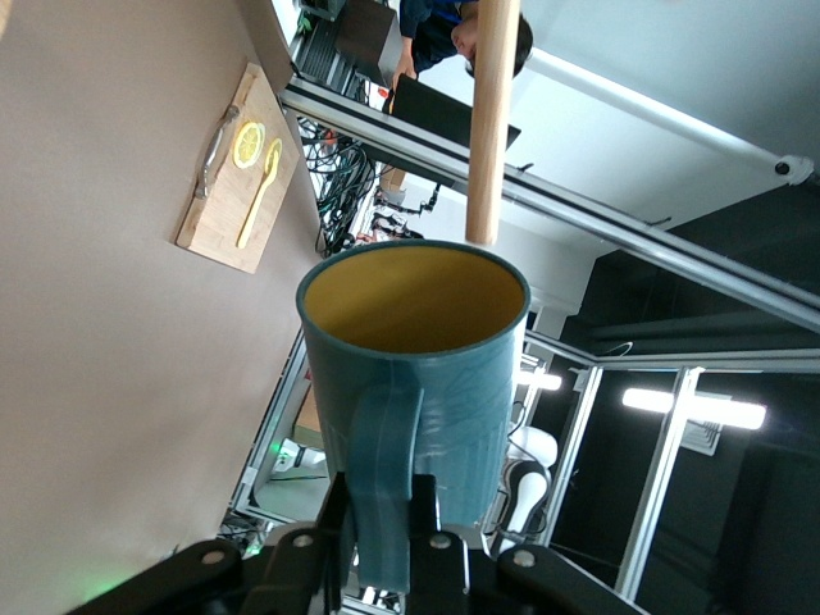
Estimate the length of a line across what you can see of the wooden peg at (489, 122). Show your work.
Real span ≈ 1.1 cm
Edges: (471, 121), (507, 123)
Span in pixels = √((507 - 471)² + (123 - 121)²) = 36 px
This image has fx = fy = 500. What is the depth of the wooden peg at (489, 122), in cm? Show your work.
Depth = focal length · real span / span in pixels = 500 · 1.1 / 36 = 15.3 cm
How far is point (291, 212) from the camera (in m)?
1.09
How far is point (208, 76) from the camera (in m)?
0.51
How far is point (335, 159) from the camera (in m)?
1.23
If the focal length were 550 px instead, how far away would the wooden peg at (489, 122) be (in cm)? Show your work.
Depth = focal length · real span / span in pixels = 550 · 1.1 / 36 = 16.8 cm
